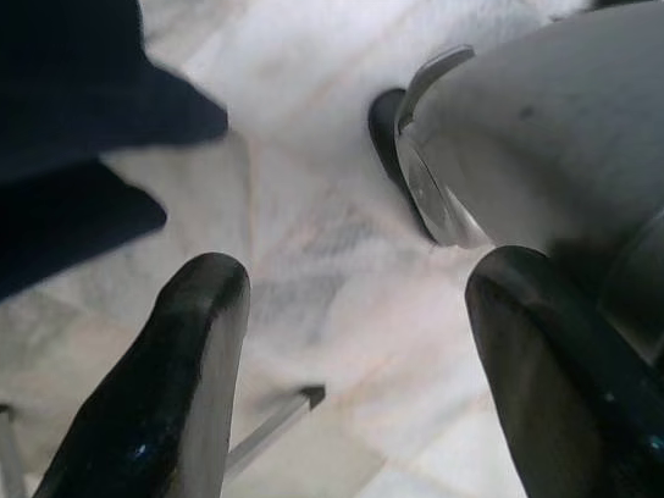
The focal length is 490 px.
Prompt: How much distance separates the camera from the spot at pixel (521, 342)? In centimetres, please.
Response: It's roughly 7.8 cm from the lens.

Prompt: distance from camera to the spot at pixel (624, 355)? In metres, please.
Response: That's 0.066 m.

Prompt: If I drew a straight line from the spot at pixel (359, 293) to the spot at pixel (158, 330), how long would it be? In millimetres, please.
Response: Somewhere around 560 mm.

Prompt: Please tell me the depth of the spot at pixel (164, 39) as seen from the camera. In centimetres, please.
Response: Estimated at 53.8 cm.

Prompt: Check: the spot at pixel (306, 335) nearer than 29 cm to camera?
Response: no

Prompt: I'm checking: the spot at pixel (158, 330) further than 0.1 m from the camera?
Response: no

